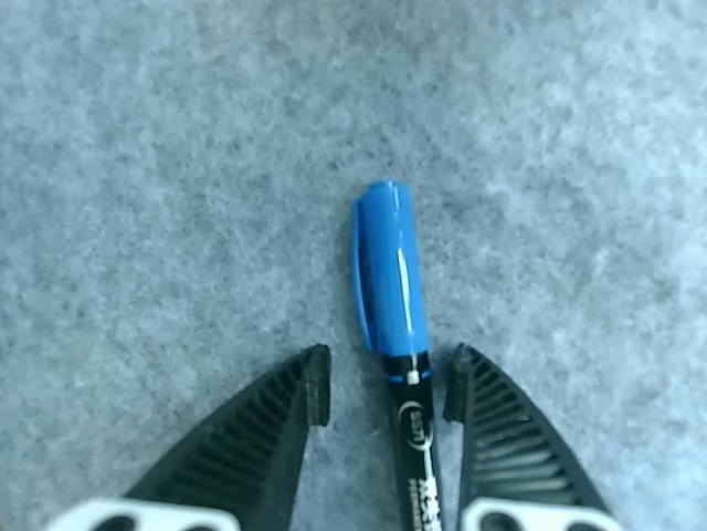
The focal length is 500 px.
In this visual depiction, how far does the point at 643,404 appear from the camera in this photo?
5.37 inches

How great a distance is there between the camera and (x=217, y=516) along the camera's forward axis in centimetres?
7.4

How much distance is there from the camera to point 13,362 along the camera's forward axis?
0.132 meters

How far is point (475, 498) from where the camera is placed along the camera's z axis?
3.15 inches

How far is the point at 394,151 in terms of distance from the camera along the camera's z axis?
13.9cm

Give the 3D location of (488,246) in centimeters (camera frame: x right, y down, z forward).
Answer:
(3.4, -0.6, 13.8)

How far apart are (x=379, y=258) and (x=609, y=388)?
0.073 metres

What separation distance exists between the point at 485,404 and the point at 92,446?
103mm

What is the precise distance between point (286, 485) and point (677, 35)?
0.512 feet

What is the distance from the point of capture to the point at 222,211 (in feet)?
0.446

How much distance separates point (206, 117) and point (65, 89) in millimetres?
39

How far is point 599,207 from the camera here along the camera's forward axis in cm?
13.9

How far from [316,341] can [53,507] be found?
8.1 cm

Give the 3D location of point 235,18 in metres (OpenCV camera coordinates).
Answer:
(-0.036, -0.069, 0.138)

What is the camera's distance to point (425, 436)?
4.94 inches

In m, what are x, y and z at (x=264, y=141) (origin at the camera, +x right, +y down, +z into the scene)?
(-0.028, -0.034, 0.137)

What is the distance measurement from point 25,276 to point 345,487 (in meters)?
0.102

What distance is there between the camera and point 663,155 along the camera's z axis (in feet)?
0.457
